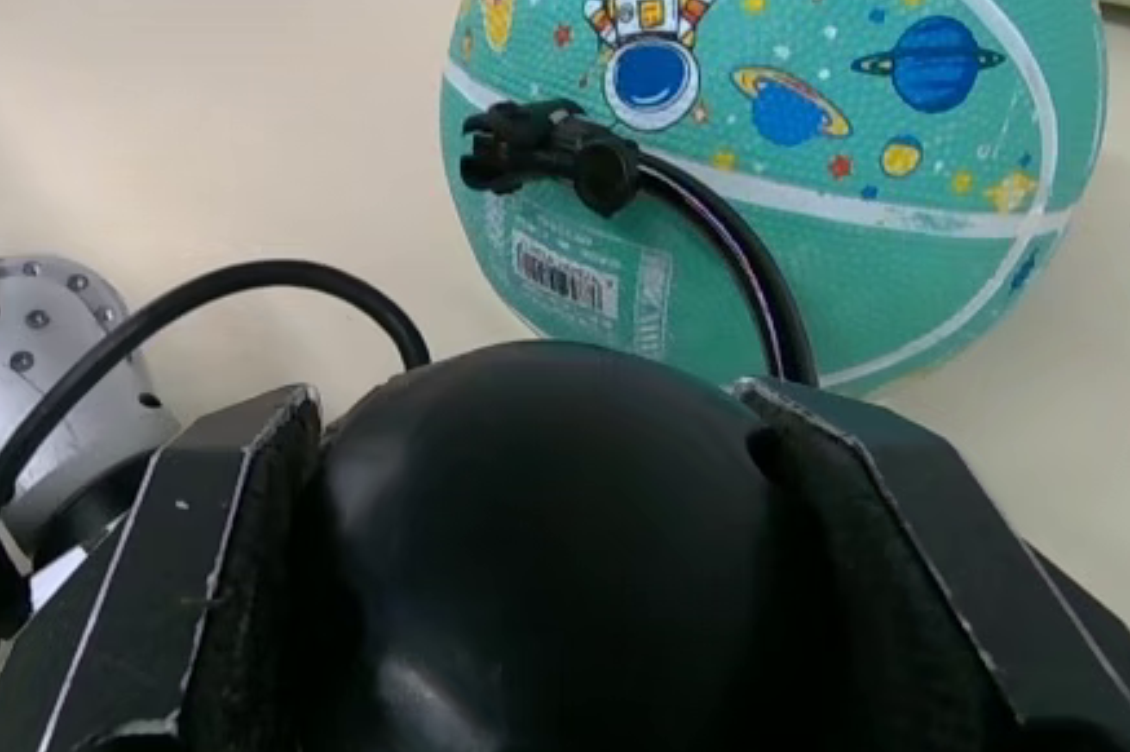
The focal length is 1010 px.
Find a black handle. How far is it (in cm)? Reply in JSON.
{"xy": [539, 608], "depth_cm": 7.1}
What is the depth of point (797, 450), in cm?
8.3
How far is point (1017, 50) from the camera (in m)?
0.19
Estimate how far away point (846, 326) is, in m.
0.21
